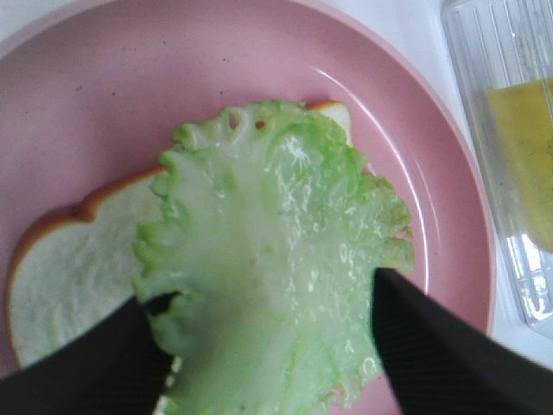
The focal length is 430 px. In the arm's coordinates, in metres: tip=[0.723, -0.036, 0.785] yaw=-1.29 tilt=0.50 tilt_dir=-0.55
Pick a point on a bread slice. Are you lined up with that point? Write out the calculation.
Bread slice: at (73, 265)
Going straight down, the gripper lands at: (245, 279)
Gap right in the image ≈ -0.052 m
Gap up in the image ≈ 0.008 m
Image right, in the arm's axes = (cos(yaw), sin(yaw)) = (cos(-1.29), sin(-1.29)) = (0.277, -0.961)
Image up, in the arm's axes = (-sin(yaw), cos(yaw)) = (0.961, 0.277)
Move = gap right × image right + gap up × image up = -0.052 × (0.277, -0.961) + 0.008 × (0.961, 0.277) = (-0.007, 0.052) m
Goal = tip + move = (0.723, -0.036) + (-0.007, 0.052) = (0.716, 0.016) m
Distance to move = √((-0.007)² + 0.052²) = 0.052 m
Lined up (within 0.02 m)? 0.052 ≥ 0.02, so no
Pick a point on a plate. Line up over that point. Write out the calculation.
Plate: at (102, 78)
Going straight down, the gripper lands at: (245, 279)
Gap right in the image ≈ -0.044 m
Gap up in the image ≈ 0.066 m
Image right, in the arm's axes = (cos(yaw), sin(yaw)) = (cos(-1.29), sin(-1.29)) = (0.277, -0.961)
Image up, in the arm's axes = (-sin(yaw), cos(yaw)) = (0.961, 0.277)
Move = gap right × image right + gap up × image up = -0.044 × (0.277, -0.961) + 0.066 × (0.961, 0.277) = (0.051, 0.061) m
Goal = tip + move = (0.723, -0.036) + (0.051, 0.061) = (0.774, 0.025) m
Distance to move = √(0.051² + 0.061²) = 0.080 m
Lined up already (within 0.02 m)? 0.080 ≥ 0.02, so no
